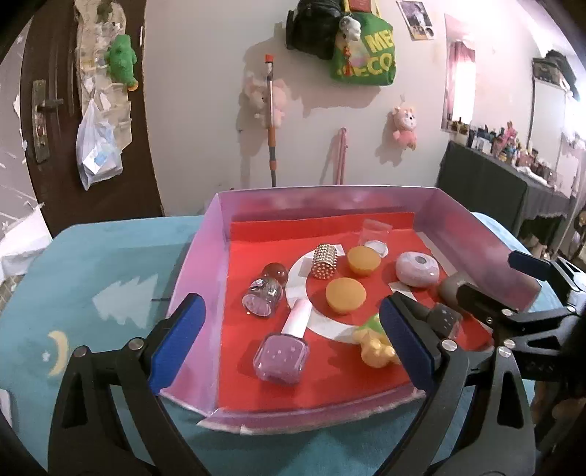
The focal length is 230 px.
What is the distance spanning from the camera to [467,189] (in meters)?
1.022

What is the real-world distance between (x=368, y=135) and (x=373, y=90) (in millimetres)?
259

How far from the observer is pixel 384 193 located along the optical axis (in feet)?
0.911

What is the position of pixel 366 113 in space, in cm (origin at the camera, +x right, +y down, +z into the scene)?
(40.6, -64.7, 104.4)

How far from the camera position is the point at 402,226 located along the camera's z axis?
295 mm

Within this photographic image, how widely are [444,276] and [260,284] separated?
0.212 m

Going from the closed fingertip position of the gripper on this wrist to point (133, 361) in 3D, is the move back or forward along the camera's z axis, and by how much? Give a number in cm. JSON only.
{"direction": "back", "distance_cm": 7.6}

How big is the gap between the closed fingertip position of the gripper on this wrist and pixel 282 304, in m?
0.080

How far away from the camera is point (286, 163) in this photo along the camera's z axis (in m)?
1.180

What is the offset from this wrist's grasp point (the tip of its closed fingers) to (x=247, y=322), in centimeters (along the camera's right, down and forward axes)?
(-3.8, 4.3, 5.5)

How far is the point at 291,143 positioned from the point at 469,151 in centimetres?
106.5

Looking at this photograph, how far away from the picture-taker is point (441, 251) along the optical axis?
26.6 cm

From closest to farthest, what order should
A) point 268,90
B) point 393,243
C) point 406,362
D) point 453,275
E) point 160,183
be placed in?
point 406,362 < point 453,275 < point 393,243 < point 268,90 < point 160,183

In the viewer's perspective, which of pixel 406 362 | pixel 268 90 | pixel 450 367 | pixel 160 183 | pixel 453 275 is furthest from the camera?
pixel 160 183

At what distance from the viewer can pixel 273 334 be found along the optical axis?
0.155 metres

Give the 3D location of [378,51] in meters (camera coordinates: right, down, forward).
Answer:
(0.394, -0.818, 0.706)

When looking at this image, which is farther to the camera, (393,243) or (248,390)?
(393,243)

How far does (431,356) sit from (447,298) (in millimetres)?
166

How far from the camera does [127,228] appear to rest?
0.310m

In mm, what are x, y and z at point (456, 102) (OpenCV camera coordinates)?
(1076, -853, 982)

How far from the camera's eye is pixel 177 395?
0.087 meters

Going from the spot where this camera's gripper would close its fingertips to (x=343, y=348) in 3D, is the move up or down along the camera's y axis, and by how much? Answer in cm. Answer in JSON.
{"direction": "down", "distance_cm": 5.8}

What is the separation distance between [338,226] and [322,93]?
98.5 cm

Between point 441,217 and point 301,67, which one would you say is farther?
point 301,67

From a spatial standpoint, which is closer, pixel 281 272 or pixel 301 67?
pixel 281 272

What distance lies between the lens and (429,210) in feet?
0.979

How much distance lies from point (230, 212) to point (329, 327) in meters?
0.171
